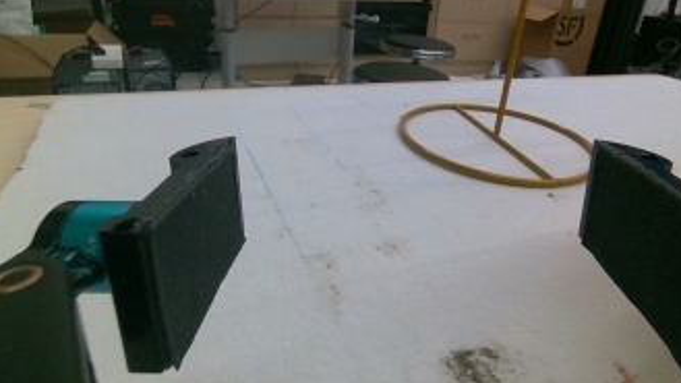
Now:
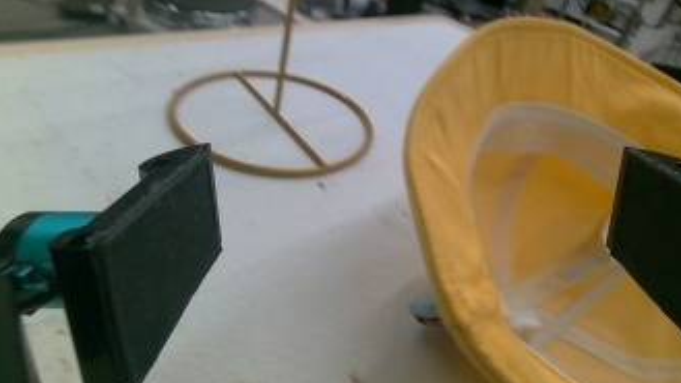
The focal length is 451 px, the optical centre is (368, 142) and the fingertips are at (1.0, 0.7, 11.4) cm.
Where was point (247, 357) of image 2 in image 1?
[495, 321]
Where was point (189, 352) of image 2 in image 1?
[437, 305]
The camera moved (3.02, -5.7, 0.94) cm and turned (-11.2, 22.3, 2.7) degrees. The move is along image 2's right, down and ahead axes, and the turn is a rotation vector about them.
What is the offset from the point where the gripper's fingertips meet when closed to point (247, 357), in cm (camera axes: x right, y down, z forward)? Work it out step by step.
In image 1: (495, 321)
Lens distortion: small
Without the rotation = (495, 321) rotated by (11.2, -22.3, -2.7) degrees = (319, 219)
Disparity in y = 219 − 357 = -138 px
Pixels from centre = 219 − 142 = 77 px
Depth = (focal length × move down − pixels from centre × move ahead) ÷ disparity = (451 × (-5.7) − 77 × 0.94) ÷ (-138) = (-2570.7 − 72.38) ÷ (-138) = -2643.08 ÷ (-138) = 19.2 cm
Right of the camera = (x − centre x) × depth ÷ focal length = (247 − 368) × 19.2 ÷ 451 = -5.2 cm
Down from the camera = (y − centre y) × depth ÷ focal length = (357 − 142) × 19.2 ÷ 451 = 9.2 cm
Offset = (right, down, depth) − fingertips = (-5.2, 9.2, 19.2) − (1.0, 0.7, 11.4) = (-6.2, 8.5, 7.8) cm
Between the fingers? no
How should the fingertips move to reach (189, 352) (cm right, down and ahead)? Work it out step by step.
In image 1: (437, 305)
Lens distortion: small
Without the rotation = (437, 305) rotated by (11.2, -22.3, -2.7) degrees = (265, 212)
Disparity in y = 212 − 352 = -140 px
Pixels from centre = 212 − 142 = 70 px
Depth = (focal length × move down − pixels from centre × move ahead) ÷ disparity = (451 × (-5.7) − 70 × 0.94) ÷ (-140) = (-2570.7 − 65.8) ÷ (-140) = -2636.5 ÷ (-140) = 18.8 cm
Right of the camera = (x − centre x) × depth ÷ focal length = (189 − 368) × 18.8 ÷ 451 = -7.5 cm
Down from the camera = (y − centre y) × depth ÷ focal length = (352 − 142) × 18.8 ÷ 451 = 8.8 cm
Offset = (right, down, depth) − fingertips = (-7.5, 8.8, 18.8) − (1.0, 0.7, 11.4) = (-8.5, 8.1, 7.4) cm
Between the fingers? no
